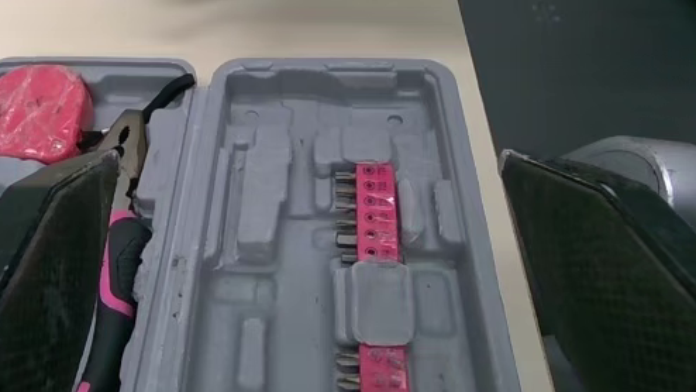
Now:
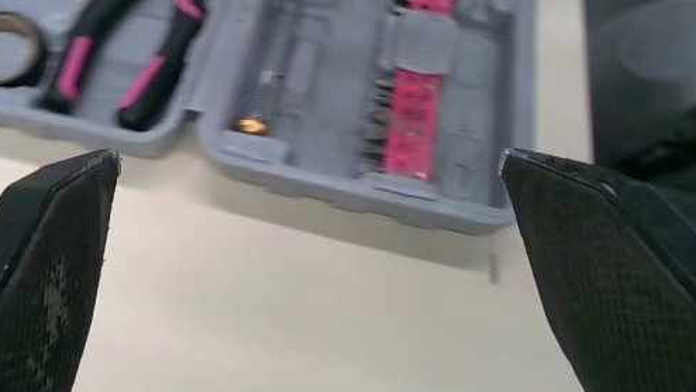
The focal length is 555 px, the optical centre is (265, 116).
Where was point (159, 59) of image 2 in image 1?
[87, 385]
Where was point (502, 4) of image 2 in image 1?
[452, 233]
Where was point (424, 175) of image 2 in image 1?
out of view
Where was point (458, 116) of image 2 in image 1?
[434, 378]
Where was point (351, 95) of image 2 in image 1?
[312, 375]
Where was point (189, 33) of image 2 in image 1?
[122, 339]
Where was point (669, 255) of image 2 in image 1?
on the gripper
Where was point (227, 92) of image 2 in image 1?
out of view
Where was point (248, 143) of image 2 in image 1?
out of view
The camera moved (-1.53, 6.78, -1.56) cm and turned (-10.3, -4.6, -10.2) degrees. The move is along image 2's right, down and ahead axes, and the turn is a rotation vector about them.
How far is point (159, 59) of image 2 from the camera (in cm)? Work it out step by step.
Match in image 1: (87, 385)
Lens distortion: small
With the camera's turn undone = (87, 385) rotated by (10.3, 4.6, 10.2) degrees = (112, 238)
Parallax in y = 238 - 59 = 179 px
Pixels from centre = 238 - 116 = 122 px
Depth = (focal length * move down - pixels from centre * move ahead) / parallax = (555 * 6.78 - 122 * (-1.56)) / 179 = (3762.9 - (-190.32)) / 179 = 3953.22 / 179 = 22.1 cm
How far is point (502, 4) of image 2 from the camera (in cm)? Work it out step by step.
Match in image 1: (452, 233)
Lens distortion: small
With the camera's turn undone = (452, 233) rotated by (10.3, 4.6, 10.2) degrees = (482, 169)
Parallax in y = 169 - 4 = 165 px
Pixels from centre = 169 - 116 = 53 px
Depth = (focal length * move down - pixels from centre * move ahead) / parallax = (555 * 6.78 - 53 * (-1.56)) / 165 = (3762.9 - (-82.68)) / 165 = 3845.58 / 165 = 23.3 cm
